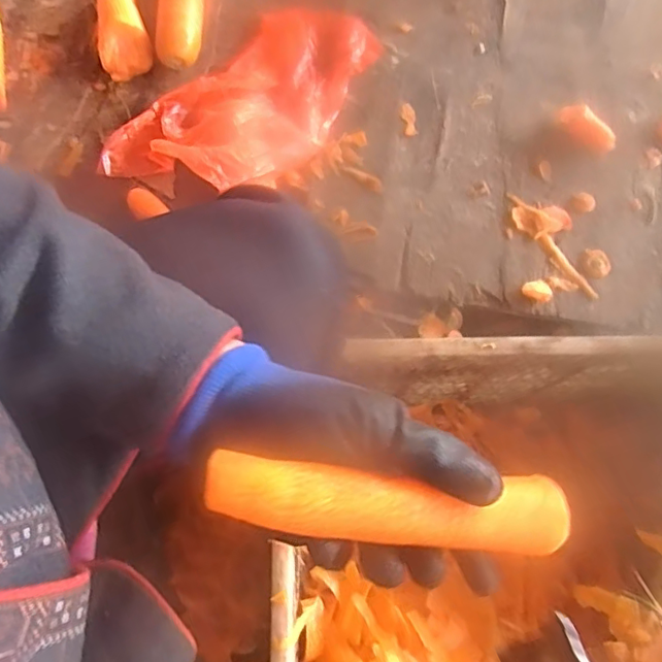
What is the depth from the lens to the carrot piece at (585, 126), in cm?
54.7
